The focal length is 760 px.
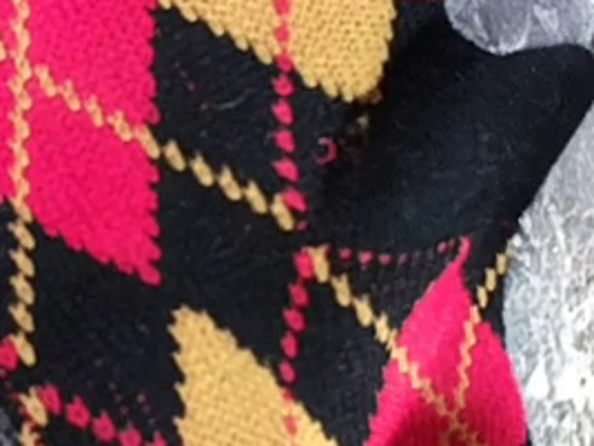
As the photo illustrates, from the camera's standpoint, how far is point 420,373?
0.346ft

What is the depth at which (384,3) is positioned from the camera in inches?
3.91

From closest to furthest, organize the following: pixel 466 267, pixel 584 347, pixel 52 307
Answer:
pixel 52 307 < pixel 466 267 < pixel 584 347

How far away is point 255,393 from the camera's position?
88 millimetres

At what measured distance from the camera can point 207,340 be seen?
0.087m

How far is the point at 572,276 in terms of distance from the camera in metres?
0.132

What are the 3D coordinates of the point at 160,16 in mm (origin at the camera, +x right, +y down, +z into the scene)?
(-16, -25, 88)

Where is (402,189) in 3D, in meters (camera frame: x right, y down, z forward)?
(0.014, -0.004, 0.098)

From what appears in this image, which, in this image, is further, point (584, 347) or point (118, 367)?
point (584, 347)

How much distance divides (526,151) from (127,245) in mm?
57

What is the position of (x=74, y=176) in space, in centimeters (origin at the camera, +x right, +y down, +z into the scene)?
(-2.5, -0.5, 8.4)

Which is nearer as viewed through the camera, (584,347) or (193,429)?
(193,429)

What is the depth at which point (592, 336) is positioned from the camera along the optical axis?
13.5 centimetres

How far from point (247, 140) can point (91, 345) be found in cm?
3.1

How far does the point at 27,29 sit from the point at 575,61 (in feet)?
0.251

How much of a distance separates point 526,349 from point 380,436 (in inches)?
1.49

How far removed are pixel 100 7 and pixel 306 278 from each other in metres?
0.041

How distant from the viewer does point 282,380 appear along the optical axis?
90 millimetres

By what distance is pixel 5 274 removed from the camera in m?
0.080

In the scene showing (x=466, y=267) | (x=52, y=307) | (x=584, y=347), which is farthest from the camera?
(x=584, y=347)

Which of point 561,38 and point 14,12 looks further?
point 561,38

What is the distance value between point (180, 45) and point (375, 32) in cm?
2.7

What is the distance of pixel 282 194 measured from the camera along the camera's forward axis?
9.3 centimetres
